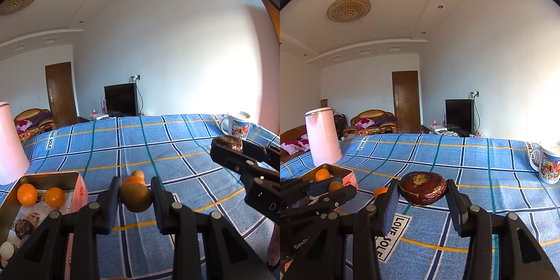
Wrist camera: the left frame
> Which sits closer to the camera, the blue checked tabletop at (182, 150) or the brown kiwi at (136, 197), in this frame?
the brown kiwi
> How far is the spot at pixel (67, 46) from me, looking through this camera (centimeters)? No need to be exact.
305 cm
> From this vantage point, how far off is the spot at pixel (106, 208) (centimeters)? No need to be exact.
7 cm
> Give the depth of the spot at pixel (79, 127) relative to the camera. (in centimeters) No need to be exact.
41 cm
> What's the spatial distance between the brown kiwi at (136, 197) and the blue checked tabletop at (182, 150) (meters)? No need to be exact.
0.27 m
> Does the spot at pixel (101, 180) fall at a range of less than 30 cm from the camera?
yes
